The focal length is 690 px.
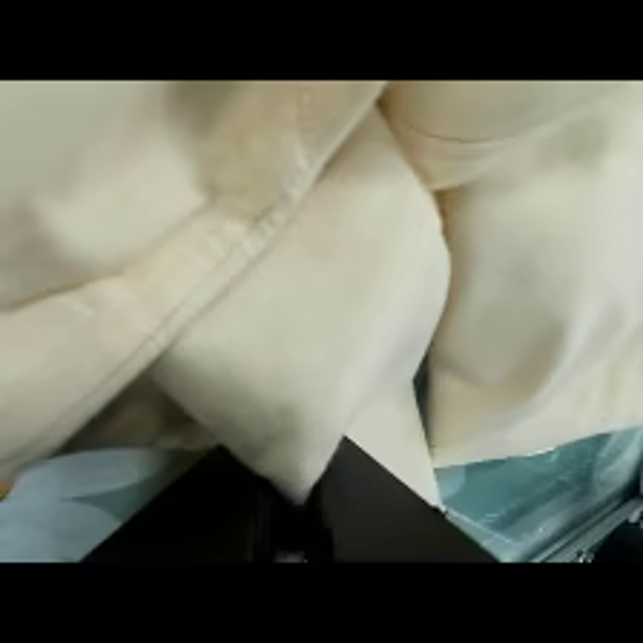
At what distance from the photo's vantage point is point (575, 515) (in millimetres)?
509

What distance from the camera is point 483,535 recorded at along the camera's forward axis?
391 millimetres

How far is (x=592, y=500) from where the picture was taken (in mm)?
530

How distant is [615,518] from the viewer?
0.60 m

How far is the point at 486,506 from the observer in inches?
14.75

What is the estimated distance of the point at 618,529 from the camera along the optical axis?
1.985 ft

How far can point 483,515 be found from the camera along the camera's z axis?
1.239 feet
